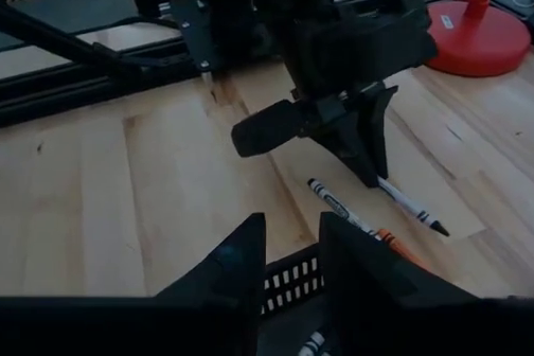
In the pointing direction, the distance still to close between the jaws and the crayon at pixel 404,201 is 6.6in.
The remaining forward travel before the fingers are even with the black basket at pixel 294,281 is 3.6in.
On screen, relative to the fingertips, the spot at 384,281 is lower.
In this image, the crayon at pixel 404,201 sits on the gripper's right.
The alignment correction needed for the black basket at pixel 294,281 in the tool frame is 0.4in right and 3.8in down.
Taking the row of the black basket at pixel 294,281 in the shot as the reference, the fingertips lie above it.
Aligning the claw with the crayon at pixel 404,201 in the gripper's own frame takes 4.4in right and 2.9in down.
